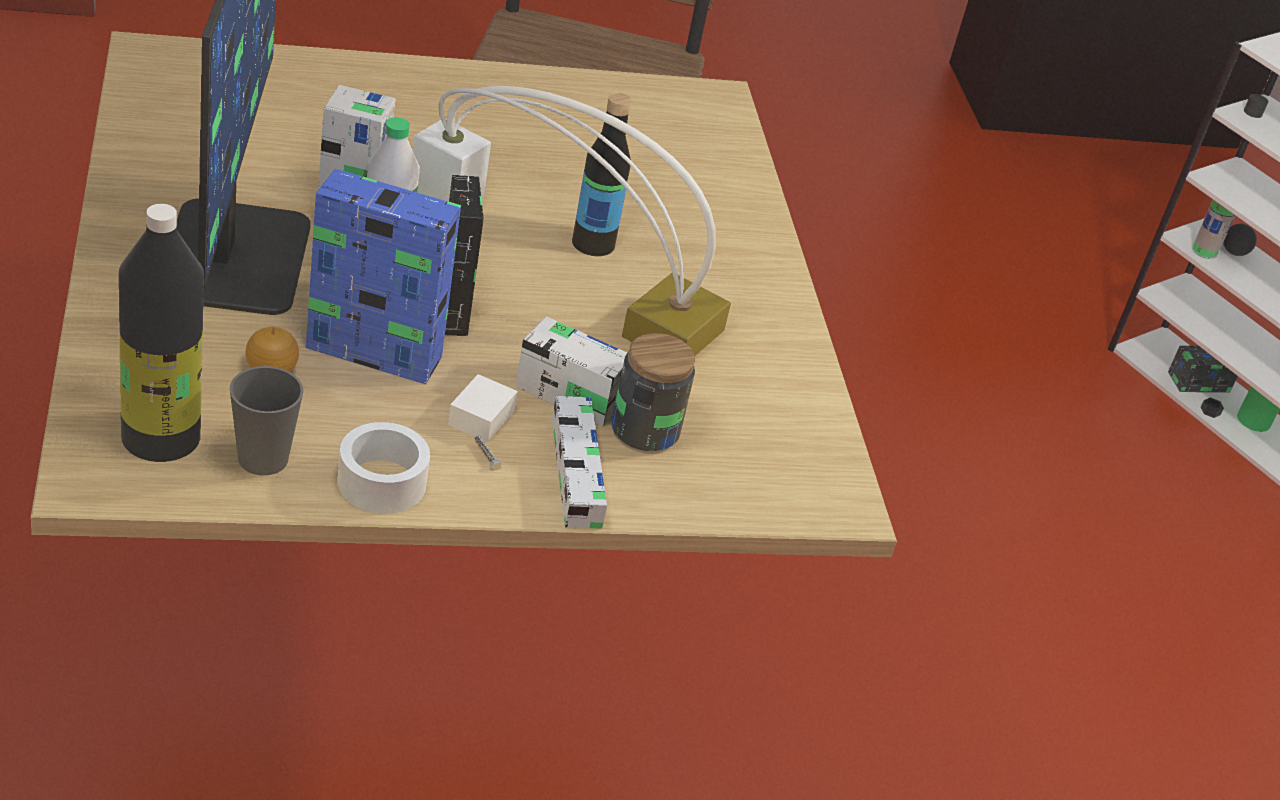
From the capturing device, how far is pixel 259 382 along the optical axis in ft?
6.881

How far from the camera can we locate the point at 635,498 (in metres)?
2.180

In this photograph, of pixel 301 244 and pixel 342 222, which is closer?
pixel 342 222

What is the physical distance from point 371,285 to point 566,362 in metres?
0.249

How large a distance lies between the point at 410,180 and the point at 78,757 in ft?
3.552

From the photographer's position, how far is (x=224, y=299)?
232.0 centimetres

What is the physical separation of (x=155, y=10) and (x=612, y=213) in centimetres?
238.7

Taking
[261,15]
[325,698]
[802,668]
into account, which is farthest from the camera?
[802,668]

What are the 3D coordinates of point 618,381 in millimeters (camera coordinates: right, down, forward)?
(-26, -22, 2248)

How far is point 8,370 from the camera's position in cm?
342.8

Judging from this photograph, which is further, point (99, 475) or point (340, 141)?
point (340, 141)

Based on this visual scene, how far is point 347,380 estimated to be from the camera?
2.256 meters

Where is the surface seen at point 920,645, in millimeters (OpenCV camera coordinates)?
(493, 431, 3276)

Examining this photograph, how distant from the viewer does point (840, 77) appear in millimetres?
4794

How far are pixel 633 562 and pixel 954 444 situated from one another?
78.3 cm

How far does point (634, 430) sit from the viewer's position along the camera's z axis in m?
2.225

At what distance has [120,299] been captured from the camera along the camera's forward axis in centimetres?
197.9
